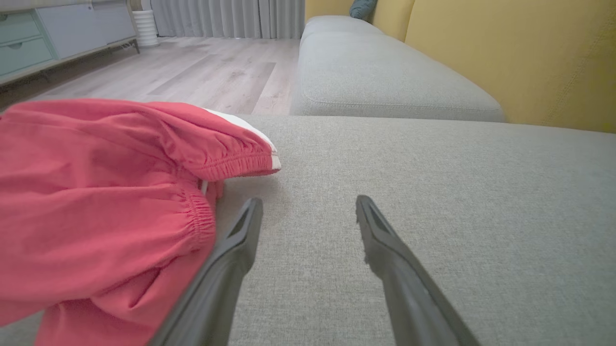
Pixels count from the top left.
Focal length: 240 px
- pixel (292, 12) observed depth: 3.12 m
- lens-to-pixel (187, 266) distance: 0.16 m
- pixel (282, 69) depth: 2.02 m
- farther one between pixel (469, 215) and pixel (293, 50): pixel (293, 50)
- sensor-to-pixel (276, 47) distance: 2.81 m
